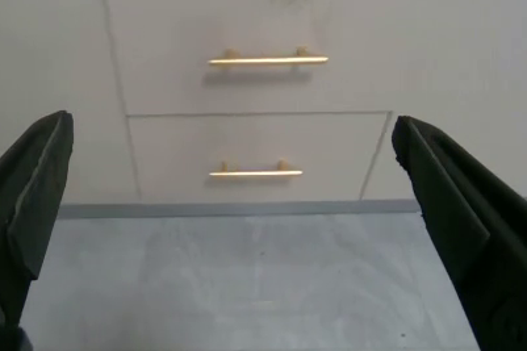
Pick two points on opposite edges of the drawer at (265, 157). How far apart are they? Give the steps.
True size ≈ 39.0 cm
Endpoints: (136, 159), (371, 157)
Apparent size = √((371 − 136)² + (159 − 157)²) = 235 px
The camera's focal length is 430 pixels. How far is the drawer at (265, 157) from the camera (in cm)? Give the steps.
Depth = focal length × true size / apparent size = 430 × 39.0 / 235 = 71.4 cm
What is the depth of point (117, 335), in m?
0.678
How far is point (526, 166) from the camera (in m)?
0.764
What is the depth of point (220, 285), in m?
0.726
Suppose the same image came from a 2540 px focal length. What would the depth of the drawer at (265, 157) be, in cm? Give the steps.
Depth = focal length × true size / apparent size = 2540 × 39.0 / 235 = 421.5 cm
